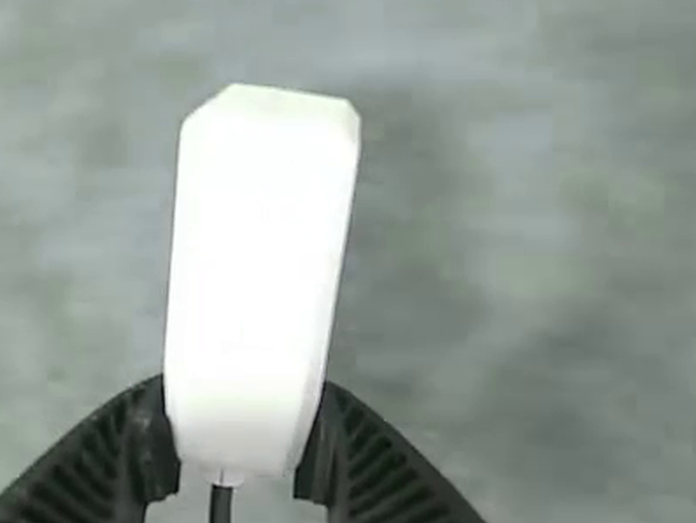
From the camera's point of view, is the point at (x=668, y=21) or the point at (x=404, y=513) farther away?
point at (x=668, y=21)
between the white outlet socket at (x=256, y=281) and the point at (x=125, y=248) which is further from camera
point at (x=125, y=248)
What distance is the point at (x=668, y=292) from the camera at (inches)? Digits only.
6.6
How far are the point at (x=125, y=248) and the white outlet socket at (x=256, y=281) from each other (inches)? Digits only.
1.9
